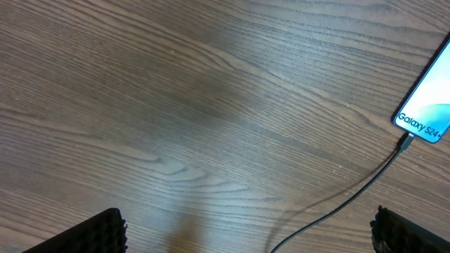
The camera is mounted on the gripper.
In this image, the phone at (448,84) sits on the gripper's right.
The distance from the camera to the phone at (448,84) is 308 millimetres.
